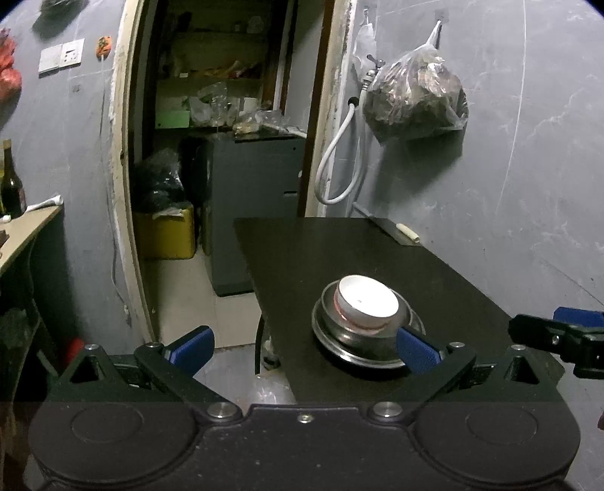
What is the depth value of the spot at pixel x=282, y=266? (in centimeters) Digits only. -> 54.9
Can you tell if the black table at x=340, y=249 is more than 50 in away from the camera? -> Nope.
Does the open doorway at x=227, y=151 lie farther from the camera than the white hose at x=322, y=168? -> Yep.
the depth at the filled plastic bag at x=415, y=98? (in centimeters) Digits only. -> 53.1
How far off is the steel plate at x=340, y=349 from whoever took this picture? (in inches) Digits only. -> 12.9
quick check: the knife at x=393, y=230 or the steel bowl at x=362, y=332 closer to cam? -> steel bowl
